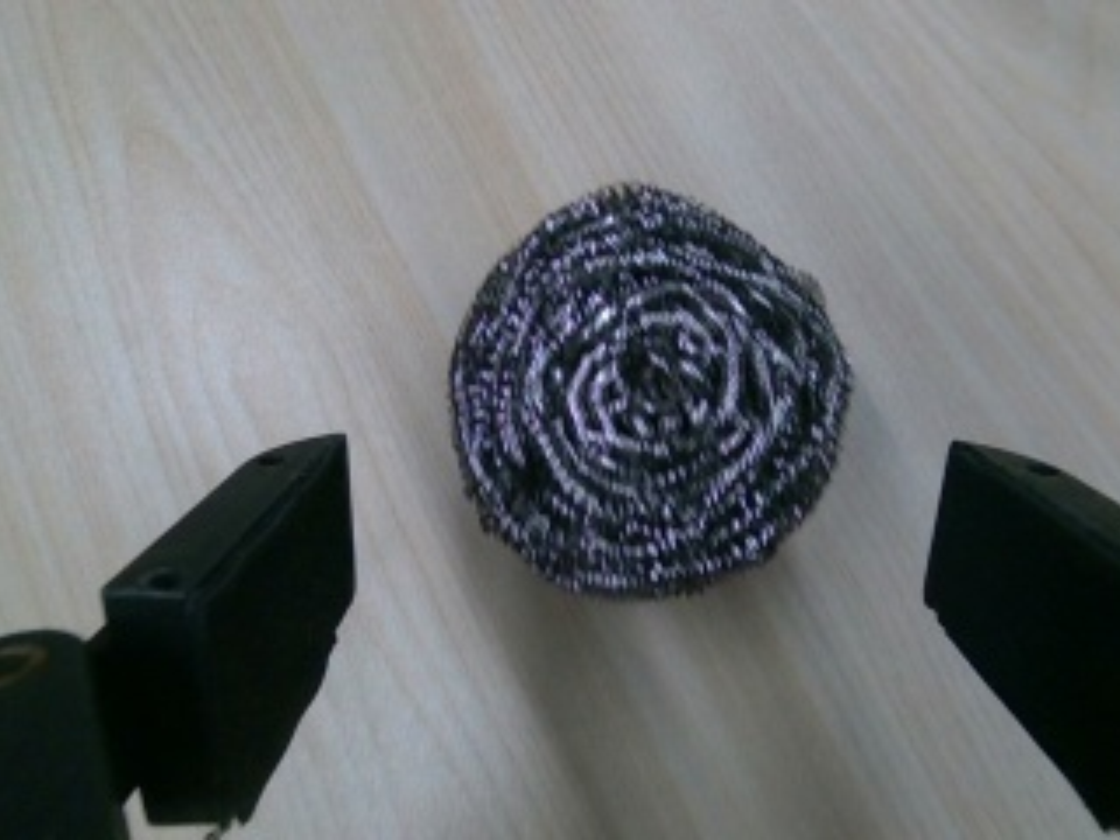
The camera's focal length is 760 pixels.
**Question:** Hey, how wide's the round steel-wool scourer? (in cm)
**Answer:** around 5.5cm

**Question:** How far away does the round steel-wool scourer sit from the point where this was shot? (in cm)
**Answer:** around 10.1cm

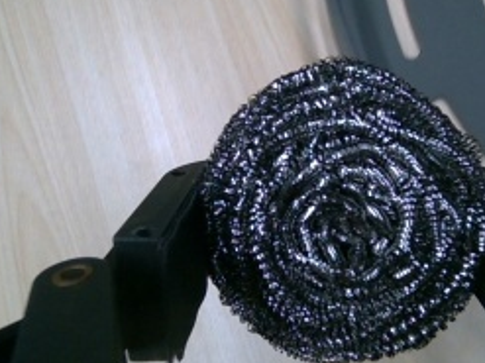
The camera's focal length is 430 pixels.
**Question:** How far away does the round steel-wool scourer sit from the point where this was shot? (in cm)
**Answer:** around 6.4cm

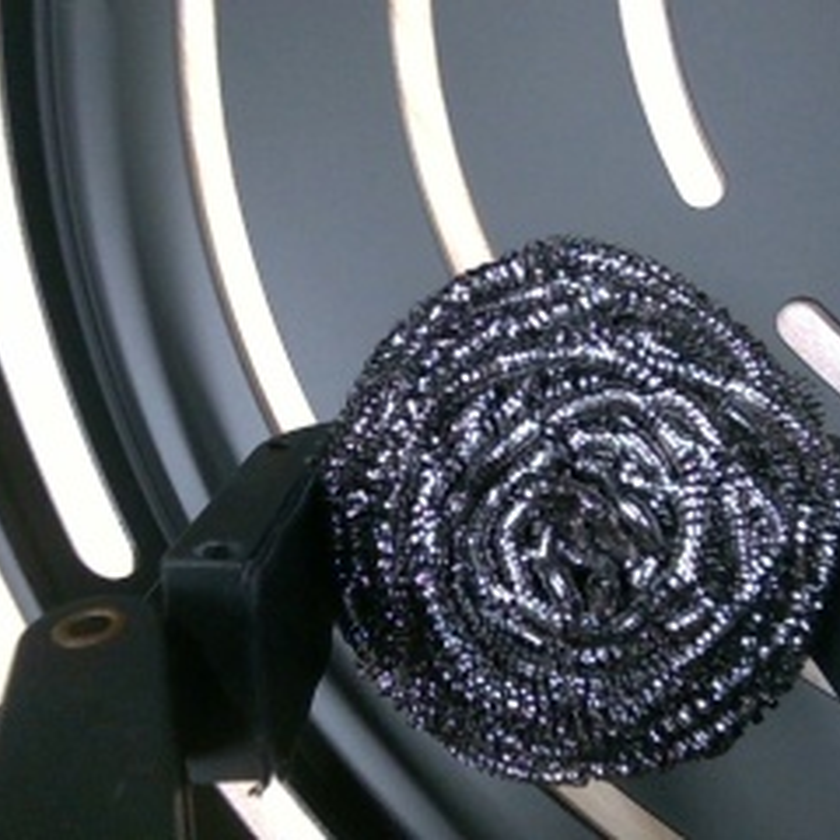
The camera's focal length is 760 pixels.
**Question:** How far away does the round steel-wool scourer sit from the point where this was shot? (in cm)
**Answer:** around 6.4cm

